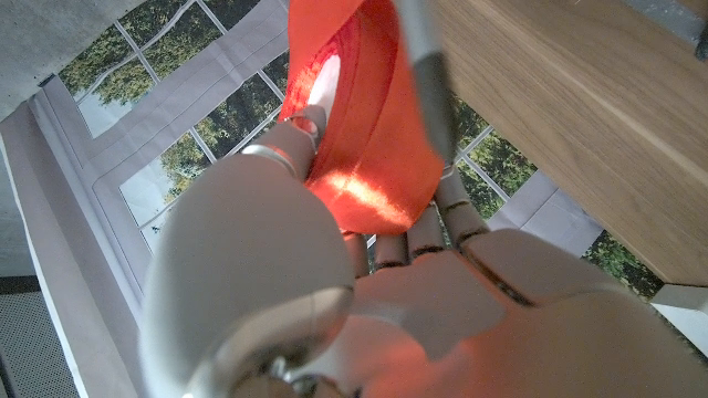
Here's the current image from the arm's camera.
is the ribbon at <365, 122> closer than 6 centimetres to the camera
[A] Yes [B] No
B

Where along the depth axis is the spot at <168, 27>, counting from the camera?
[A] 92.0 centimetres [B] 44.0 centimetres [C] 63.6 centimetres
C

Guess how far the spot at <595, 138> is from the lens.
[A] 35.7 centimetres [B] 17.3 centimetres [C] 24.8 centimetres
A

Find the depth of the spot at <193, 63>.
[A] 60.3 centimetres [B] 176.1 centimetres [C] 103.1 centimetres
A

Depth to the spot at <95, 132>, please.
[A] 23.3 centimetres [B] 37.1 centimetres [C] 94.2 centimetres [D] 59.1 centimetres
D

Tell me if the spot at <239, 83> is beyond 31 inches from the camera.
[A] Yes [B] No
B

